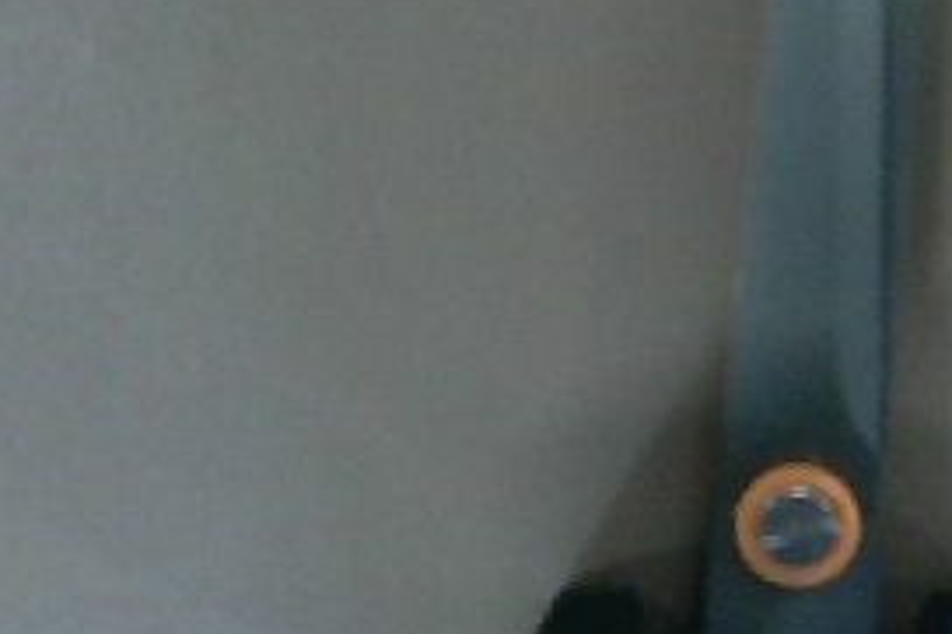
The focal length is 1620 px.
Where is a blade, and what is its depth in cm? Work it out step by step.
Position in the image: (810, 355)
Edge pixels: (756, 152), (906, 163)
Size in the image = √((906 - 756)² + (163 - 152)²) = 150 px
True size ≈ 1.3 cm
Distance = focal length · true size / size in the image = 1620 · 1.3 / 150 = 14.0 cm
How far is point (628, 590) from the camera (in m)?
0.15
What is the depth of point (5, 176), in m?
0.14
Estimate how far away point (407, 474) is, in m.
0.15
